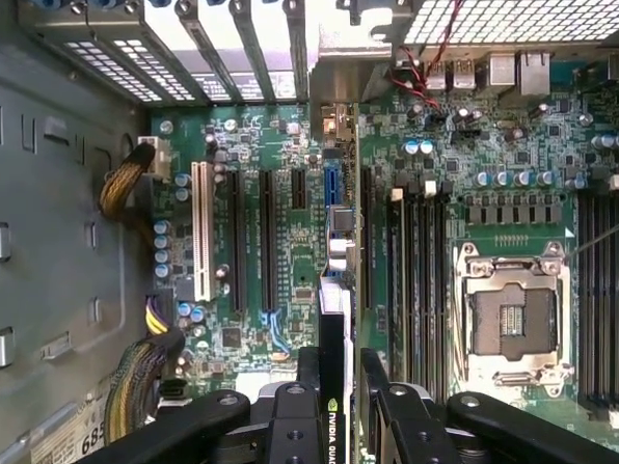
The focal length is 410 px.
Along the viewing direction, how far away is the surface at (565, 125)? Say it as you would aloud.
ten inches
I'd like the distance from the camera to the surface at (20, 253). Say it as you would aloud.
six inches
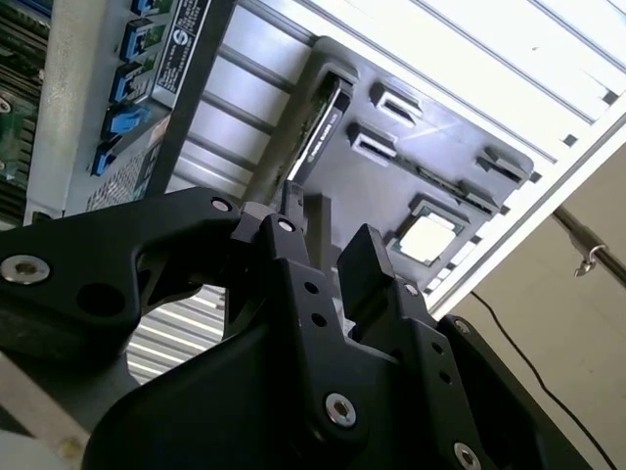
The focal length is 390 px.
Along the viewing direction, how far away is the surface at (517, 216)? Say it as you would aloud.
fifteen inches
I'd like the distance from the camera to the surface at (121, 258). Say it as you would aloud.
three inches
